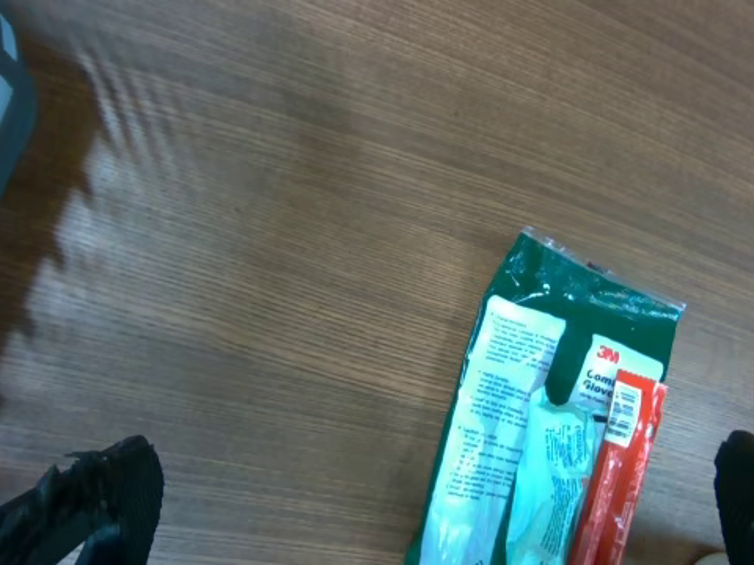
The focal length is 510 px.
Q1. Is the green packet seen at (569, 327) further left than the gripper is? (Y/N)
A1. N

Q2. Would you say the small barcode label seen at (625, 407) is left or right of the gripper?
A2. right

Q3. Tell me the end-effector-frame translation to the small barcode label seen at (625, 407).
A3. 3.8 inches to the right, 4.4 inches down and 5.9 inches forward

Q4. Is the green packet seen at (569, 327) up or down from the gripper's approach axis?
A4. down

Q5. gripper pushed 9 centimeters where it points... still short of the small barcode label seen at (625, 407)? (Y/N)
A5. Y

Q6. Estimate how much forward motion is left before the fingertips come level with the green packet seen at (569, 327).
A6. 7.8 inches

